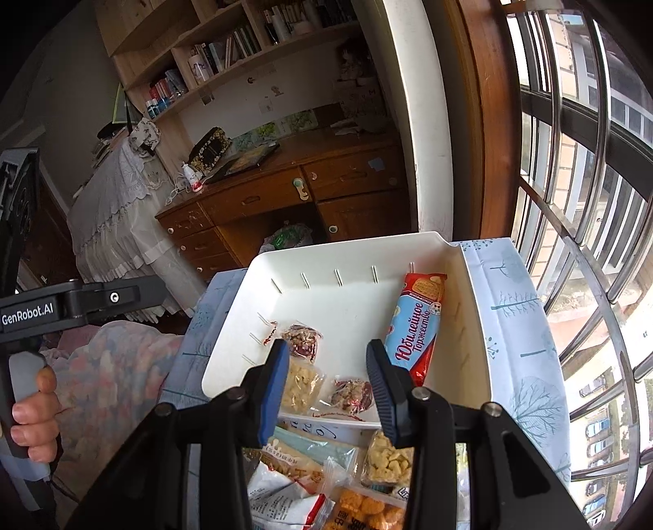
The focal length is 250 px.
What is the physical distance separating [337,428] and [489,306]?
0.268 metres

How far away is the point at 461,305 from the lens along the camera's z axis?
273 millimetres

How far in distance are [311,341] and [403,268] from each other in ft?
0.574

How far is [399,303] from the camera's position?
0.315m

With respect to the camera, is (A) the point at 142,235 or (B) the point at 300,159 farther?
(A) the point at 142,235

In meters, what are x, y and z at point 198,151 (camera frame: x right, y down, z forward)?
(-0.681, -0.683, 1.060)

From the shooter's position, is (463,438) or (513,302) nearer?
(463,438)

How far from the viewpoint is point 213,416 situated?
6.2 centimetres

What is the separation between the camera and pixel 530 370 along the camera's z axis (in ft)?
0.732

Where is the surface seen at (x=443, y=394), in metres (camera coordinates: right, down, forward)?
(0.137, 0.135, 0.251)

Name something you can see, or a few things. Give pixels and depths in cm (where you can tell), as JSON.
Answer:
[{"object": "orange snack pack", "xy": [363, 510]}, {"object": "long blue-and-red biscuit pack", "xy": [416, 326], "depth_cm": 28.4}]

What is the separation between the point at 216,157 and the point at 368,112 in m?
0.838

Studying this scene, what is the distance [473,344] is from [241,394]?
0.779 feet

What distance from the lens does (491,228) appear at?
0.533 metres

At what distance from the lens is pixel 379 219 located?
90.1 cm

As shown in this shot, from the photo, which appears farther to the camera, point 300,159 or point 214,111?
point 214,111

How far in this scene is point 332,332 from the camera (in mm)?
364

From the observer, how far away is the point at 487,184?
452 mm
